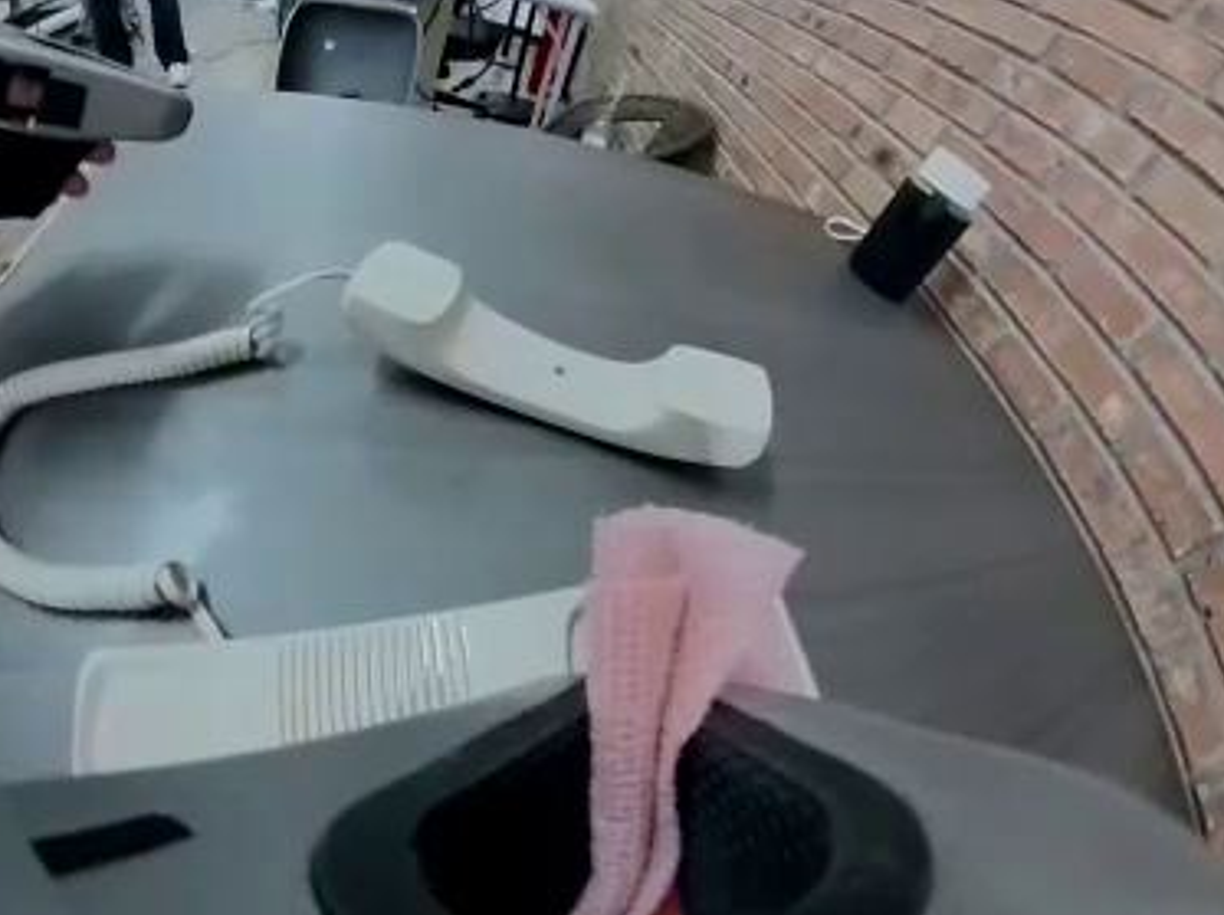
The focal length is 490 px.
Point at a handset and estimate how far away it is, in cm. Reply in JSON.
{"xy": [552, 362], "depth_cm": 23.3}
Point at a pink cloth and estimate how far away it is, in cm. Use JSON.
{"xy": [651, 670], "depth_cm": 8.4}
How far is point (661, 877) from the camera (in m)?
0.082
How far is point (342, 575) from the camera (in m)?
0.159
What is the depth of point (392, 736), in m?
0.068
